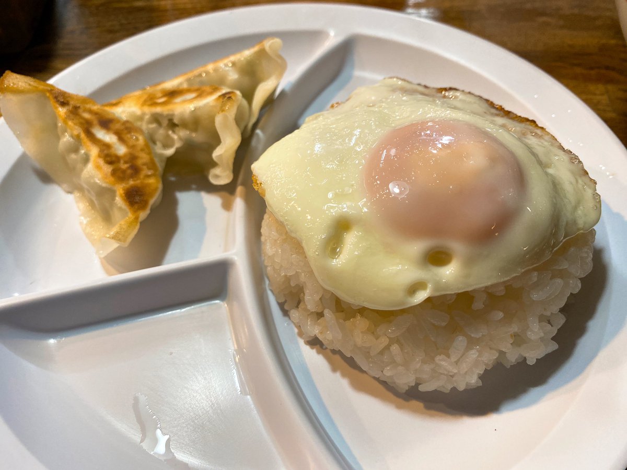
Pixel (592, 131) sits 0.20 m from the camera.
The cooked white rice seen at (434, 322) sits 0.16 m from the camera.
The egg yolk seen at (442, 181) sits 0.14 m from the camera.
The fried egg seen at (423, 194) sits 0.14 m from the camera.
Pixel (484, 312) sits 0.16 m from the camera.
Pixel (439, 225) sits 0.14 m from the camera.
